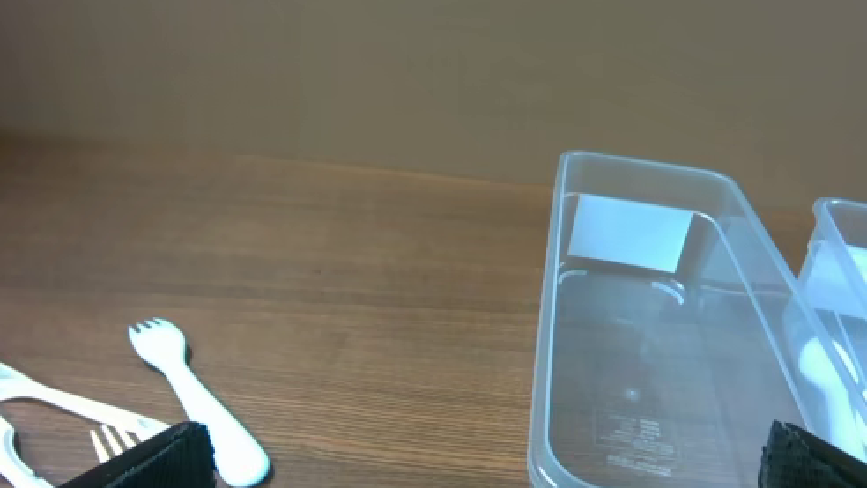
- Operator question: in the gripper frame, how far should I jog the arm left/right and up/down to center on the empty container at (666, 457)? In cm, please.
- Move 9.7 centimetres right and 17.0 centimetres down.
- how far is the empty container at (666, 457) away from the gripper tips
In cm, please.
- About 25.4 centimetres straight-line.
